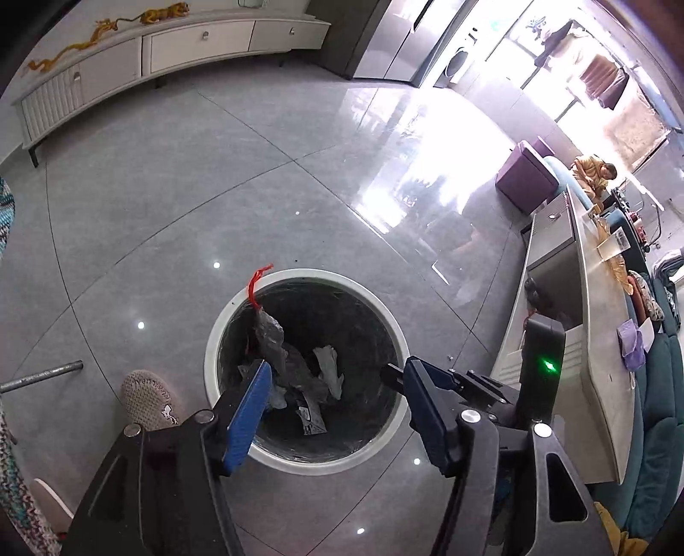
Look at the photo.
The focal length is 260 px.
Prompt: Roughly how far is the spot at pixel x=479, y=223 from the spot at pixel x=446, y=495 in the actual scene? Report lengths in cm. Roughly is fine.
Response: About 104cm

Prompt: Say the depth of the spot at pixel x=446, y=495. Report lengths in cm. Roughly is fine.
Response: About 50cm

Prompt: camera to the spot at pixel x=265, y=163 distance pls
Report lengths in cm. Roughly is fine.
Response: About 73cm

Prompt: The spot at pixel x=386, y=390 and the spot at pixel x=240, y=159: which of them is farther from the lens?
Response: The spot at pixel x=240, y=159

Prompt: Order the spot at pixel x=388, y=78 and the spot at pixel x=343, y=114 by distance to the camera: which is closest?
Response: The spot at pixel x=343, y=114

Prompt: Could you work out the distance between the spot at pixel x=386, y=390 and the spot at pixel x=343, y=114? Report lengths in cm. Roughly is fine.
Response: About 121cm

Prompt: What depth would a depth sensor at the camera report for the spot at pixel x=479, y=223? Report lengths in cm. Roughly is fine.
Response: About 101cm

